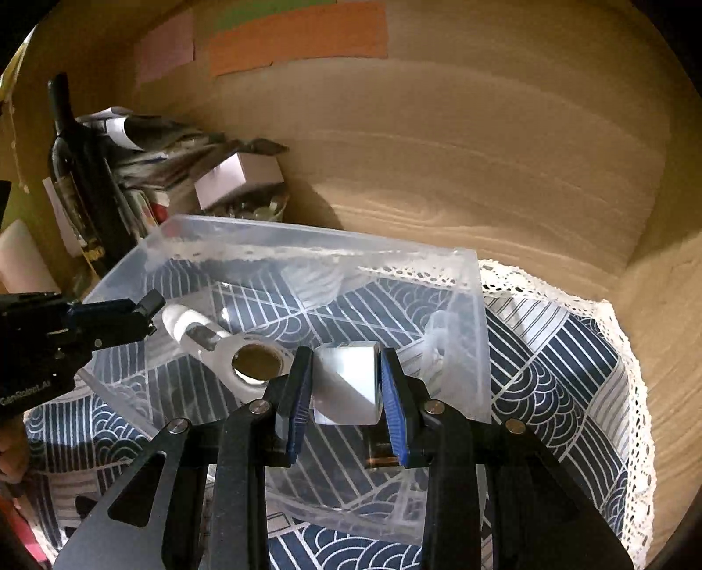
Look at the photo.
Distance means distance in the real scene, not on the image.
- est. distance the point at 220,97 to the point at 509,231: 363 mm
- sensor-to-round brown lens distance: 145 mm
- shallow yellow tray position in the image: Not in this picture
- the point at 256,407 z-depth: 77 mm
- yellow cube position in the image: Yellow cube not found
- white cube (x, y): 346,381
